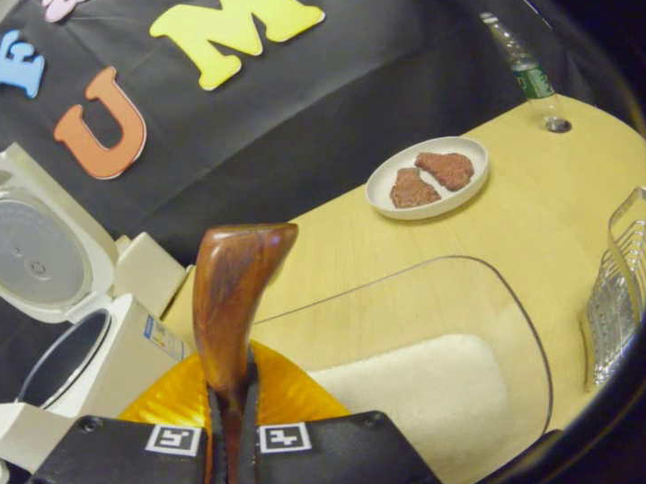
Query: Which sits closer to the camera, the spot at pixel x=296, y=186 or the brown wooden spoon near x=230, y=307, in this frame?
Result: the brown wooden spoon near x=230, y=307
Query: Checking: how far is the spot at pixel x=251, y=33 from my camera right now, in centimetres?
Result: 45.9 centimetres
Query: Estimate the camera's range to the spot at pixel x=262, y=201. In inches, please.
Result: 25.9 inches
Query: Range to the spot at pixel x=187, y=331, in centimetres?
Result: 42.4 centimetres
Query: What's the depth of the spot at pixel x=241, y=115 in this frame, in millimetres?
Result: 557 millimetres
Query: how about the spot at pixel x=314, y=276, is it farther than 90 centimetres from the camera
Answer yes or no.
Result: no
